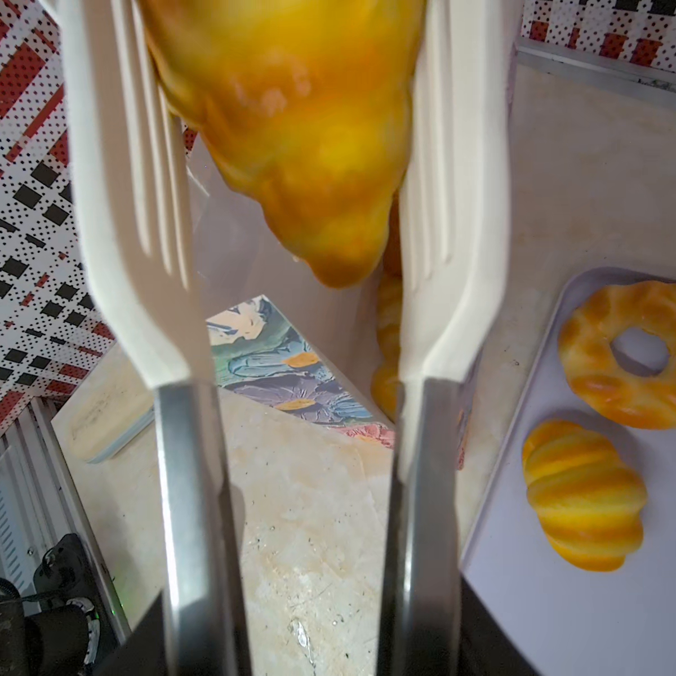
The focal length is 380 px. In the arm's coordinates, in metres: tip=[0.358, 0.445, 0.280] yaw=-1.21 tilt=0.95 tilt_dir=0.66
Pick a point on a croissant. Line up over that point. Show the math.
Croissant: pixel (284, 76)
Where the gripper would land: (304, 546)
Offset right in the image ≈ 0.021 m (measured in the arm's xy plane; from this camera angle, the point appears left of the landing spot)
Offset up in the image ≈ 0.076 m
Image right, in the arm's axes = (cos(yaw), sin(yaw)) = (cos(-1.21), sin(-1.21)) = (0.353, -0.936)
Image up, in the arm's axes = (-sin(yaw), cos(yaw)) = (0.936, 0.353)
Move = offset right × image right + offset up × image up = 0.021 × (0.353, -0.936) + 0.076 × (0.936, 0.353) = (0.079, 0.007) m
New position = tip + move = (0.358, 0.445) + (0.079, 0.007) = (0.437, 0.452) m
Distance to move = √(0.079² + 0.007²) = 0.079 m
Already lined up (within 0.02 m)? 0.079 ≥ 0.02, so no
